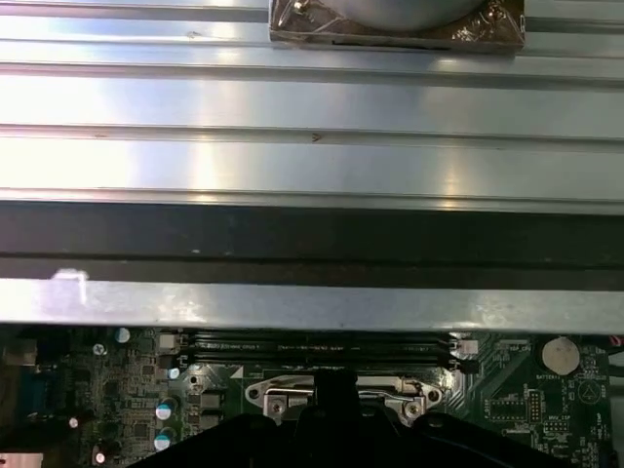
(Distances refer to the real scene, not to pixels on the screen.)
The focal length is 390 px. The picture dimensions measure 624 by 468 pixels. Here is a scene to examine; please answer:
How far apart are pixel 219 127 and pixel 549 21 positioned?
0.222 m

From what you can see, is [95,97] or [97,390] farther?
[95,97]

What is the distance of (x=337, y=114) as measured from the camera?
242 millimetres

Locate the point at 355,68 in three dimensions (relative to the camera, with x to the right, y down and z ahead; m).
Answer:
(0.029, -0.107, 0.244)

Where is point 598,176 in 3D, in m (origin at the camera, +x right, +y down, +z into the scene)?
(0.180, -0.038, 0.239)

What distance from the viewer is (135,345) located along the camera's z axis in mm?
202

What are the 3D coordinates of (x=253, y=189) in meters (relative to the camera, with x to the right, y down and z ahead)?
(-0.034, -0.030, 0.240)

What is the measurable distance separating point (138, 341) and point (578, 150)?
284 mm

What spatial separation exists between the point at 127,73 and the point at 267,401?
0.214m

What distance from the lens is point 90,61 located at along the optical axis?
0.790 feet

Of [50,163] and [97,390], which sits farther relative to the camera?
[50,163]

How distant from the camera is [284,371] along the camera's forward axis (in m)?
0.202

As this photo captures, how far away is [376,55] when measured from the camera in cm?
24.5

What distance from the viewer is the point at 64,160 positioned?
0.781ft

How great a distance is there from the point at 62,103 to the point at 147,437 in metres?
0.204

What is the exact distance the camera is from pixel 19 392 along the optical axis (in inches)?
7.37

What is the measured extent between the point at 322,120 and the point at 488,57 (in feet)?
0.377

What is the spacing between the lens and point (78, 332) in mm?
203

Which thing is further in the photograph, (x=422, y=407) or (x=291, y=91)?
(x=291, y=91)

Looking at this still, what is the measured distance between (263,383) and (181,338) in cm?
4.8

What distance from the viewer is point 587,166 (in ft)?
0.787
